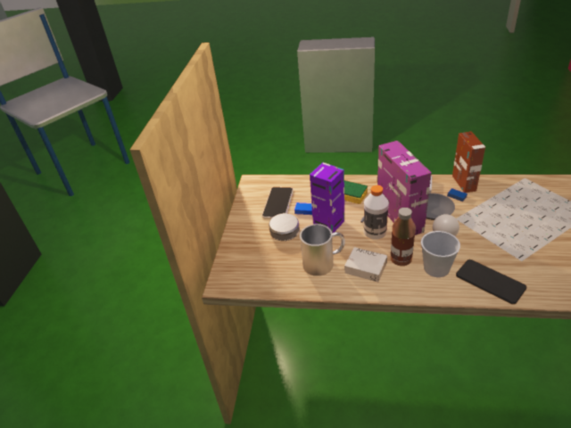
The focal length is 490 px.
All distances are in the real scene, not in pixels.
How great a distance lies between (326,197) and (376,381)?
770mm

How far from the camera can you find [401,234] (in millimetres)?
1164

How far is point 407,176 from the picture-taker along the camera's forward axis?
1.198 metres

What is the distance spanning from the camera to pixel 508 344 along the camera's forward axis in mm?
1742

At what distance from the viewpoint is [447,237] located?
3.901 ft

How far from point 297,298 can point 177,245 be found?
31.3 cm

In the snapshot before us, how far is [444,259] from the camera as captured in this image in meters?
1.133

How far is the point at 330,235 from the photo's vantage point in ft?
3.954

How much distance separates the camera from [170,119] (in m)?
1.080

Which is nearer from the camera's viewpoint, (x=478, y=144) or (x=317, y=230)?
(x=317, y=230)

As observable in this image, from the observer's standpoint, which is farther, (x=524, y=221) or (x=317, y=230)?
(x=524, y=221)

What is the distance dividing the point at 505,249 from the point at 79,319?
164.9 centimetres

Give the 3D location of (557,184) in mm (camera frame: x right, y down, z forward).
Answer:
(796, -88, 1424)

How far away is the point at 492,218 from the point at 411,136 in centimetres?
160.7

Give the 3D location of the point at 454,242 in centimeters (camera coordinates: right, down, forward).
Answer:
(40.9, 7.0, 117.4)

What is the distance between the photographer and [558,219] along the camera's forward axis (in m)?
1.308

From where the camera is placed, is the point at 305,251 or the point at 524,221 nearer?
the point at 305,251
